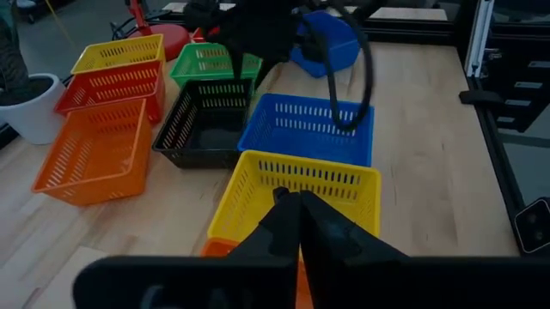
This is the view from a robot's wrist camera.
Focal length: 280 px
<question>Suppose the image is mirrored so that its top and bottom trade places. Is the orange basket at (101, 150) then on the right or left side?</question>
<answer>left</answer>
<question>Suppose the planner mirrors the frame horizontally. Which side, left or right, holds the orange basket at (101, 150)?</question>
<answer>right</answer>
